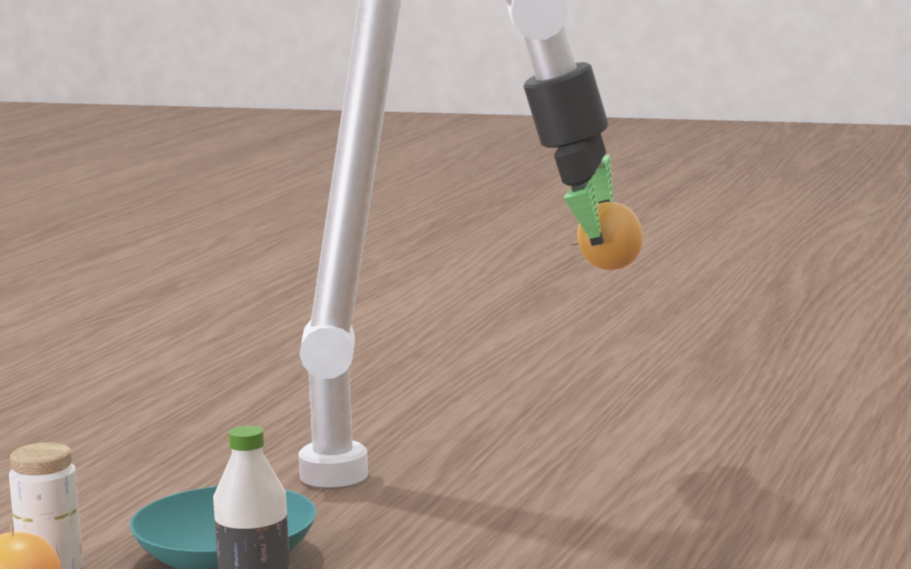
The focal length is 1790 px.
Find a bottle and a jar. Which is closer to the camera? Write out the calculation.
Bottle: at (250, 508), depth ≈ 152.5 cm
Jar: at (48, 498), depth ≈ 169.5 cm
Compare the depths: 152.5 < 169.5
Answer: bottle
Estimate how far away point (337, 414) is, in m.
1.946
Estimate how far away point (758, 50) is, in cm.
444.4
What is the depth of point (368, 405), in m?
2.250
